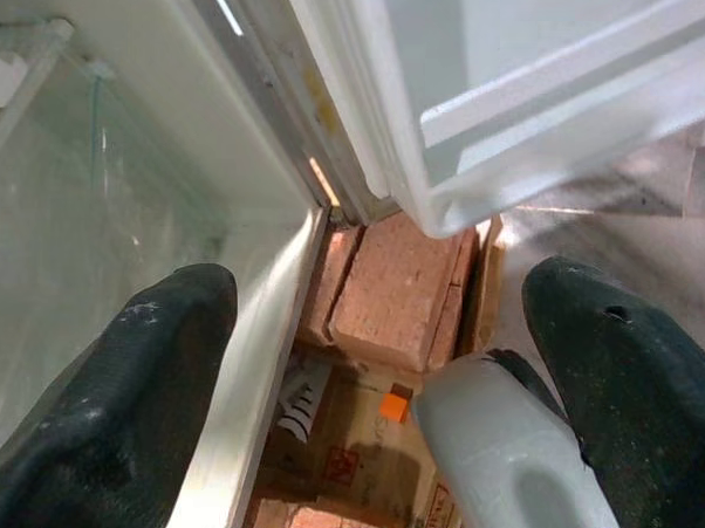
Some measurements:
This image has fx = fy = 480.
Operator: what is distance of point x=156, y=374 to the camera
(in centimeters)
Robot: 6.3 cm.
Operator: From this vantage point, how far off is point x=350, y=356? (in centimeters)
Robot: 55.2 cm.
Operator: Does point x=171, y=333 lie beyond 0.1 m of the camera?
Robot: No.
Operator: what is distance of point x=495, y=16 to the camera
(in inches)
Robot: 12.6 in.
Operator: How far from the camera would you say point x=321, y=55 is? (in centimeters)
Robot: 28.2 cm.
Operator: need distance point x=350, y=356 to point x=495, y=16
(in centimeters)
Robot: 37.4 cm.
